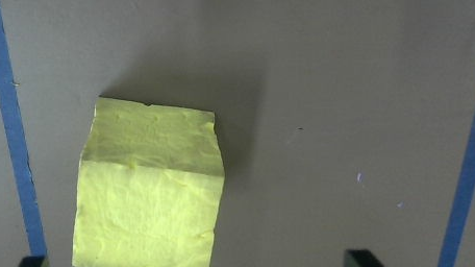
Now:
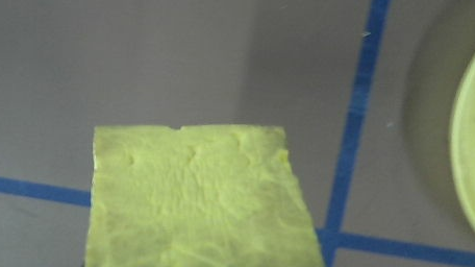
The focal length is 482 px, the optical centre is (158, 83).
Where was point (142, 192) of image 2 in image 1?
moved
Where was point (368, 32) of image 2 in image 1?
out of view
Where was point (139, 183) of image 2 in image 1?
moved
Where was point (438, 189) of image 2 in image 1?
out of view
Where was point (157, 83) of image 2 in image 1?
out of view
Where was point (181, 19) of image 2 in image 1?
out of view
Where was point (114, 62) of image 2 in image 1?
out of view
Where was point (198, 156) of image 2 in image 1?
moved
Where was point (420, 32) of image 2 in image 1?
out of view
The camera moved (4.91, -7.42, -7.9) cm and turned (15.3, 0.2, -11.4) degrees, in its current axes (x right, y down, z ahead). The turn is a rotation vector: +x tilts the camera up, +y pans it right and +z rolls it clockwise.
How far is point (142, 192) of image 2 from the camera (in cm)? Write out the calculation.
Match in image 1: it moved, so can't triangulate
Depth ≈ 13.7 cm
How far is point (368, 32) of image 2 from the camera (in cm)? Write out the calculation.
Match in image 1: out of view, so can't triangulate
Depth ≈ 26.4 cm
